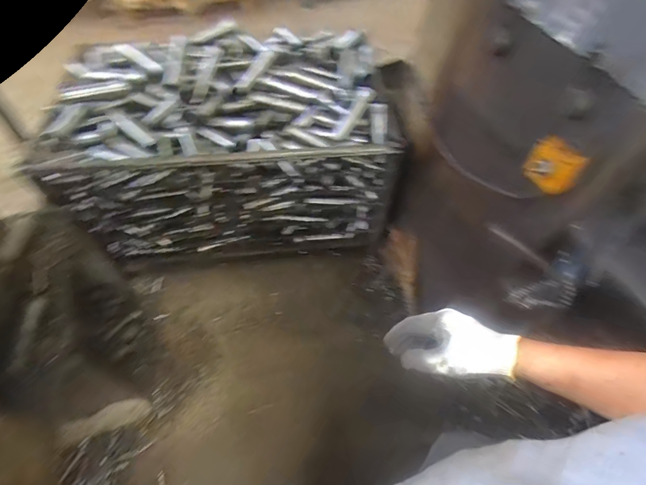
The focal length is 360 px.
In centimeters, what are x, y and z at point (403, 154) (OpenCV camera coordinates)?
(25.0, -27.3, 112.0)

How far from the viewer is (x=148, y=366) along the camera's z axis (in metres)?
1.29

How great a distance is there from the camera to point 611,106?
577mm

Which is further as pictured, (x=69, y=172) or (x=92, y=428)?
(x=92, y=428)

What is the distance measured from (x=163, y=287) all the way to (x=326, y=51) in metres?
1.10

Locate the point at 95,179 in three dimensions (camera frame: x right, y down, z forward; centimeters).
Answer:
(-66.5, -18.6, 105.9)

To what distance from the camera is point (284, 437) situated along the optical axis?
126.1 centimetres

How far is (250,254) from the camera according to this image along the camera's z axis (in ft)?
4.91

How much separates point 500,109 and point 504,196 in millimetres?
221

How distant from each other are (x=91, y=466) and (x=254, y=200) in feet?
3.13

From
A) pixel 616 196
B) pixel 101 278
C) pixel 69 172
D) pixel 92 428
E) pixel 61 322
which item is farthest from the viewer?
pixel 101 278

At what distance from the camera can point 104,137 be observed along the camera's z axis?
112.3 cm

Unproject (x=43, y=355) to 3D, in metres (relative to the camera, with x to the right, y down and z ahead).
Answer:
(-0.610, 0.247, 0.791)

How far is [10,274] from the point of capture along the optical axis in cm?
84.5

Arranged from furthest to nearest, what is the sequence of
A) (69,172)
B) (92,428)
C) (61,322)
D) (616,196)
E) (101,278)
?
(101,278)
(92,428)
(69,172)
(61,322)
(616,196)

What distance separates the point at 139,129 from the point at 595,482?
1278 millimetres

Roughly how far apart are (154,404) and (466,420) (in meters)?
1.06

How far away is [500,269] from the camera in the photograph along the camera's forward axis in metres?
0.97

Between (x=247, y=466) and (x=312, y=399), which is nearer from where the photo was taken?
(x=247, y=466)

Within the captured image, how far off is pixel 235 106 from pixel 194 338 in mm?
866

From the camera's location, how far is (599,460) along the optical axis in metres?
0.22

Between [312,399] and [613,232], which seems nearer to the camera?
[613,232]

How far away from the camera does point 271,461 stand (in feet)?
3.98
